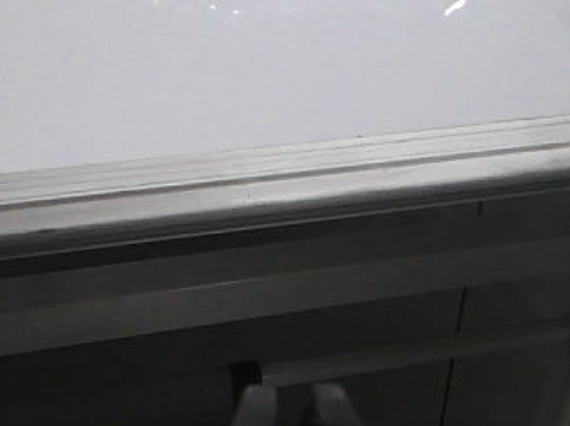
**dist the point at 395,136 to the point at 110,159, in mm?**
83 mm

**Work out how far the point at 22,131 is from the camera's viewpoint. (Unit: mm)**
239 mm

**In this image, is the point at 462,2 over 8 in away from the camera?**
yep

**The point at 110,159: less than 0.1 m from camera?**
nope

